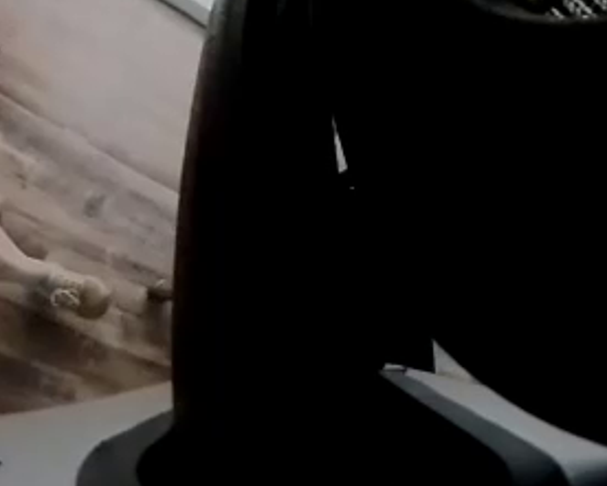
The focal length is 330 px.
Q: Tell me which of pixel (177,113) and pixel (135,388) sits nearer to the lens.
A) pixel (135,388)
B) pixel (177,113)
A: A)
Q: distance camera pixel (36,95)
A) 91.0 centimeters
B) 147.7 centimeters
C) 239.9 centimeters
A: A)
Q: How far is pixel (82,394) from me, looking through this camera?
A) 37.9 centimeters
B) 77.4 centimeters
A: B)
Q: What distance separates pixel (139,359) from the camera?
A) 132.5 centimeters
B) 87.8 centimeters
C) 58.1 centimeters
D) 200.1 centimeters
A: B)
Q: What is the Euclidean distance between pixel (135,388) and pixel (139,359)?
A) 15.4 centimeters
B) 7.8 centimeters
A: B)
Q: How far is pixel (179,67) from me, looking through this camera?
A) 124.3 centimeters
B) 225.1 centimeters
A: A)
